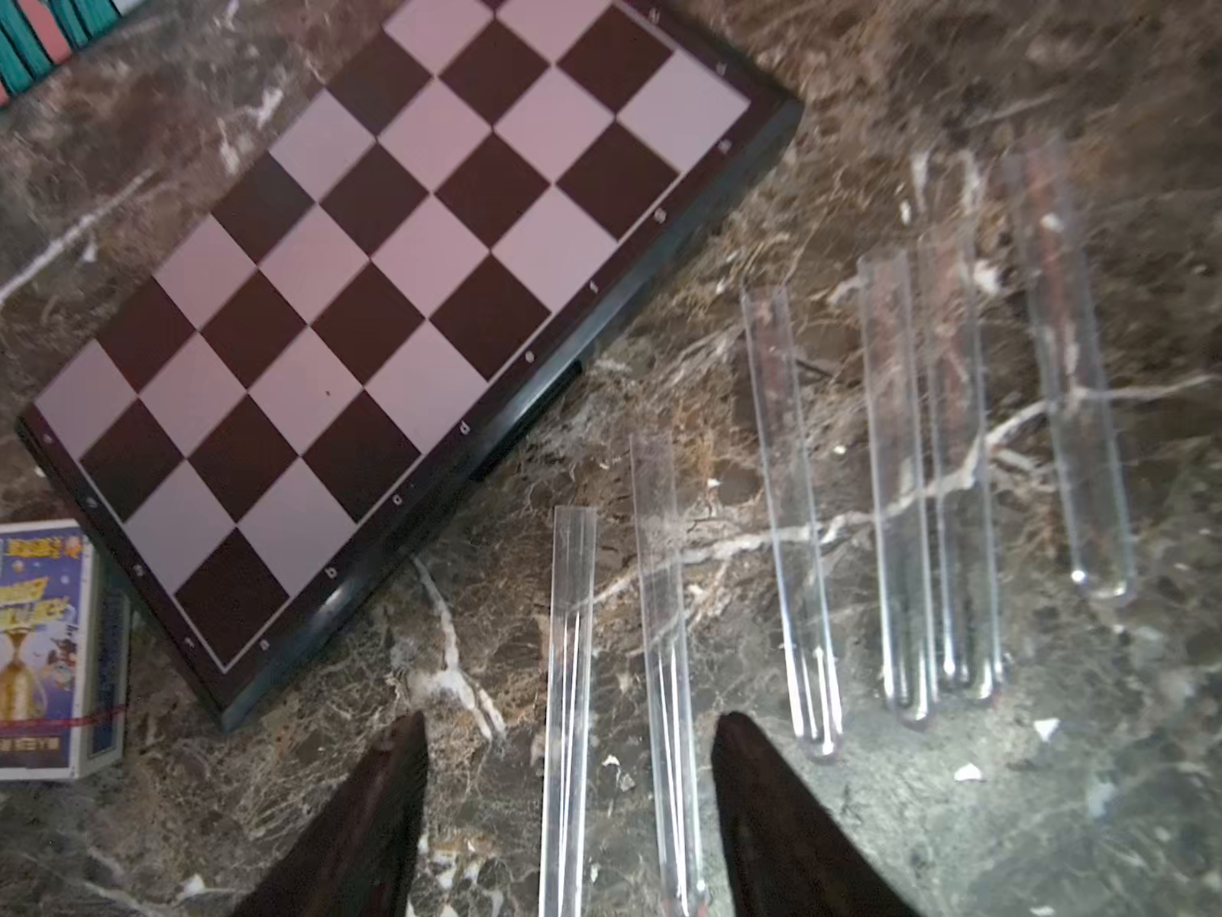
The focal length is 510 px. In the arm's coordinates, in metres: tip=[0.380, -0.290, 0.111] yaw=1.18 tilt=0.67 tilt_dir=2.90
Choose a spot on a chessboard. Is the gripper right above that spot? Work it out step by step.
Chessboard: pixel (266, 428)
Spot straight below the gripper: (594, 645)
Gap right in the picture ≈ -0.113 m
Gap up in the picture ≈ 0.072 m
Picture right, in the arm's axes = (cos(yaw), sin(yaw)) = (cos(1.18), sin(1.18)) = (0.381, 0.925)
Picture up, in the arm's axes = (-sin(yaw), cos(yaw)) = (-0.925, 0.381)
Move = gap right × picture right + gap up × picture up = -0.113 × (0.381, 0.925) + 0.072 × (-0.925, 0.381) = (-0.110, -0.077) m
New position = tip + move = (0.380, -0.290) + (-0.110, -0.077) = (0.270, -0.367) m
Length of the move = √((-0.110)² + (-0.077)²) = 0.134 m
Lined up (within 0.02 m)? 0.134 ≥ 0.02, so no
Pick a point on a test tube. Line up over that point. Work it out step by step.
Test tube: pixel (1036, 170)
Spot straight below the gripper: (594, 645)
Gap right in the picture ≈ 0.168 m
Gap up in the picture ≈ 0.160 m
Picture right, in the arm's axes = (cos(yaw), sin(yaw)) = (cos(1.18), sin(1.18)) = (0.381, 0.925)
Picture up, in the arm's axes = (-sin(yaw), cos(yaw)) = (-0.925, 0.381)
Move = gap right × picture right + gap up × picture up = 0.168 × (0.381, 0.925) + 0.160 × (-0.925, 0.381) = (-0.084, 0.216) m
New position = tip + move = (0.380, -0.290) + (-0.084, 0.216) = (0.296, -0.074) m
Length of the move = √((-0.084)² + 0.216²) = 0.232 m
Lined up to begin with (within 0.02 m)? 0.232 ≥ 0.02, so no
